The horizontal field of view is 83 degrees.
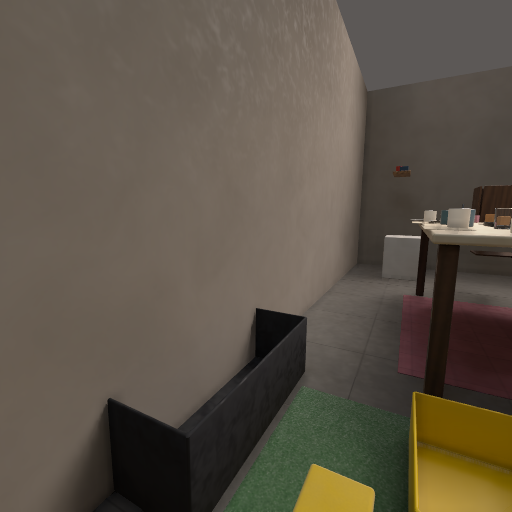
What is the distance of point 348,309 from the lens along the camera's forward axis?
2.334 meters

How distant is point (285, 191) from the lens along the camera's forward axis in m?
1.725

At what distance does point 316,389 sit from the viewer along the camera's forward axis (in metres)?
1.273

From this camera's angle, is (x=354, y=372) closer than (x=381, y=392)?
No

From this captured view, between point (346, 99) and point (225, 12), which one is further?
point (346, 99)

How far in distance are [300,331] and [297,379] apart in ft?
0.732

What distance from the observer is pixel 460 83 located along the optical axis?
362.9 centimetres

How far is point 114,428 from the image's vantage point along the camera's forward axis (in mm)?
761

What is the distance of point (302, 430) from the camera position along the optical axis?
1.025 meters

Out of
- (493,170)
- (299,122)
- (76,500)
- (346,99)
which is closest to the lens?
(76,500)

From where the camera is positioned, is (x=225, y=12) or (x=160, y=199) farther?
(x=225, y=12)

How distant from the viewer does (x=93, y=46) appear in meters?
0.658

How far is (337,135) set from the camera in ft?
9.032

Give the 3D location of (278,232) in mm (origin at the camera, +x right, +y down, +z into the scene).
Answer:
(131, -137, 1680)

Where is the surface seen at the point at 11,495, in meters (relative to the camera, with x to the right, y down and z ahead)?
(-0.495, 0.485, 0.583)

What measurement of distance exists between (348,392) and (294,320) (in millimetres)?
383

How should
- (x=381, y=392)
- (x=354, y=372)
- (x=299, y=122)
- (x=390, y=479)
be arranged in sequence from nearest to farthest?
(x=390, y=479) → (x=381, y=392) → (x=354, y=372) → (x=299, y=122)

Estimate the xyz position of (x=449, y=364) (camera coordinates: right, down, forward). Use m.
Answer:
(0.997, 0.559, 1.484)

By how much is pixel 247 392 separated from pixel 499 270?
422.4 cm

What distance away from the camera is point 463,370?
1.428 metres

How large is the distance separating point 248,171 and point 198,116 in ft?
1.243

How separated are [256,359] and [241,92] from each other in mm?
1267

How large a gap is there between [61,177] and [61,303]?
276 millimetres
